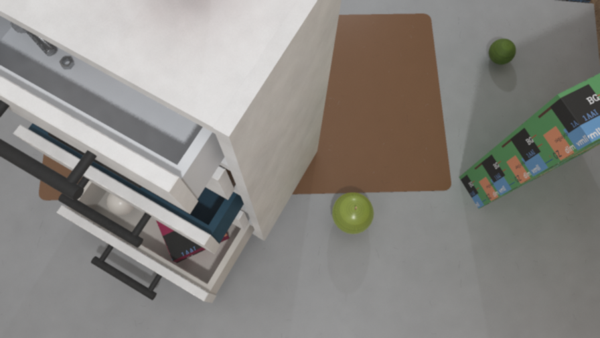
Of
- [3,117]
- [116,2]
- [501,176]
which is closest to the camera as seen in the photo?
[116,2]

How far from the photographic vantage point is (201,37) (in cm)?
33.8

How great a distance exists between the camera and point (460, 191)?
77.5cm

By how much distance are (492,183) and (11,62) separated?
595mm

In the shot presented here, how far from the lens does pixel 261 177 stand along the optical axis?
480 millimetres

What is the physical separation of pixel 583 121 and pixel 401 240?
334 mm

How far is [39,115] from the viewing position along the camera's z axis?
334mm

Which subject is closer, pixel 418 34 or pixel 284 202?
pixel 284 202

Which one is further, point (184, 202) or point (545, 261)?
point (545, 261)

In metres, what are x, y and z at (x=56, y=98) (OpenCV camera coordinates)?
(-0.175, -0.051, 0.352)

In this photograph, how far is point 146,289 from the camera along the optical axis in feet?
2.199

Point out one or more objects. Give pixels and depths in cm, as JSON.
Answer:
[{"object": "box", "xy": [539, 144], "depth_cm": 55.5}, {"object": "ball", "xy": [502, 51], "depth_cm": 80.5}, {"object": "nut", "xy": [65, 60], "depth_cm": 42.2}]

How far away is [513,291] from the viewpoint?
28.81 inches

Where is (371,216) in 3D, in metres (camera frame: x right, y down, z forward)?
(0.105, 0.070, 0.717)

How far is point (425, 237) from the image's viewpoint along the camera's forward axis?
75.3 centimetres

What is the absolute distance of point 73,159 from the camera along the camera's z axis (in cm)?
50.8

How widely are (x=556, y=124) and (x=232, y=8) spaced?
0.364m

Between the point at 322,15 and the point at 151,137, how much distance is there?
0.558ft
